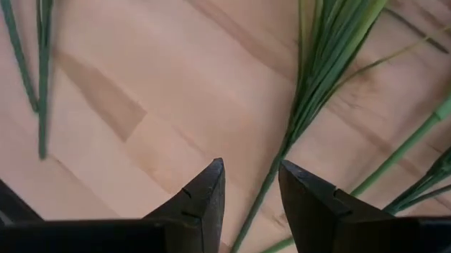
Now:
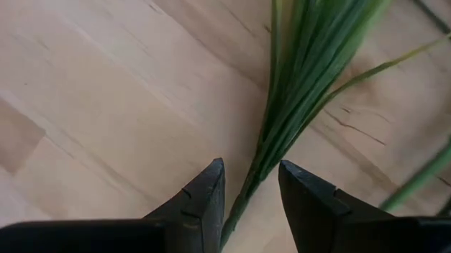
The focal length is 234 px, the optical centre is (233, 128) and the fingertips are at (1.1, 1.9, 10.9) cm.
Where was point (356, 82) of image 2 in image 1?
[358, 74]
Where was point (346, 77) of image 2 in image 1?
[351, 71]
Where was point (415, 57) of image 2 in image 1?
[402, 56]
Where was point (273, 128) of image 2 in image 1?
[299, 107]
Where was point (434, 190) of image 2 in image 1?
[426, 155]
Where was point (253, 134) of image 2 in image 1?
[286, 113]
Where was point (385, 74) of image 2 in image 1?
[381, 69]
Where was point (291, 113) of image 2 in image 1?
[311, 96]
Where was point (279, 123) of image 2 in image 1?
[303, 103]
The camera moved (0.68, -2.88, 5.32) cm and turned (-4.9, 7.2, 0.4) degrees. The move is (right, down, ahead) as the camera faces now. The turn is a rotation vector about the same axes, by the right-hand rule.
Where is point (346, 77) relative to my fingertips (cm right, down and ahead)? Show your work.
In image 1: (351, 71)
Lens distortion: small
With the camera's turn undone = (351, 71) rotated by (4.9, -7.2, -0.4) degrees = (318, 52)
Disparity in x = 318 - 346 = -28 px
Pixels from centre = 318 - 233 = 85 px
Depth = (focal length · move right - pixels from centre · move ahead) / disparity = (234 · 0.68 - 85 · 5.32) / (-28) = (159.12 - 452.2) / (-28) = -293.08 / (-28) = 10.5 cm
Right of the camera = (x - centre x) · depth / focal length = (346 - 233) · 10.5 / 234 = 5.1 cm
Down from the camera = (y - centre y) · depth / focal length = (77 - 128) · 10.5 / 234 = -2.3 cm
From the fingertips = (right, down, depth) - fingertips = (5.1, -2.3, 10.5) - (1.1, 1.9, 10.9) = (4.0, -4.2, -0.4) cm
If I closed now, would that point be between the fingertips? no
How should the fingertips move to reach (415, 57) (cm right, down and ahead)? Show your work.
In image 1: (402, 56)
Lens distortion: small
With the camera's turn undone = (402, 56) rotated by (4.9, -7.2, -0.4) degrees = (364, 39)
Disparity in x = 364 - 415 = -51 px
Pixels from centre = 364 - 233 = 131 px
Depth = (focal length · move right - pixels from centre · move ahead) / disparity = (234 · 0.68 - 131 · 5.32) / (-51) = (159.12 - 696.92) / (-51) = -537.8 / (-51) = 10.5 cm
Right of the camera = (x - centre x) · depth / focal length = (415 - 233) · 10.5 / 234 = 8.2 cm
Down from the camera = (y - centre y) · depth / focal length = (57 - 128) · 10.5 / 234 = -3.2 cm
From the fingertips = (right, down, depth) - fingertips = (8.2, -3.2, 10.5) - (1.1, 1.9, 10.9) = (7.1, -5.1, -0.4) cm
If I closed now, would that point be between the fingertips? no
